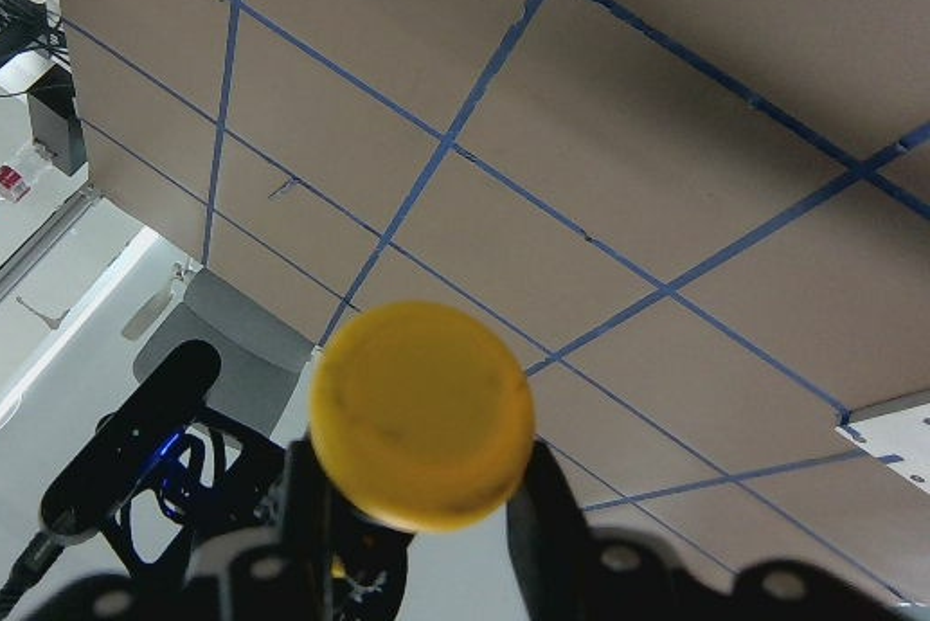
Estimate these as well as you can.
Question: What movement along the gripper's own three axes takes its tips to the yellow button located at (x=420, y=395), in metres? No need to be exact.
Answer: Left by 0.00 m, up by 0.02 m and back by 0.01 m.

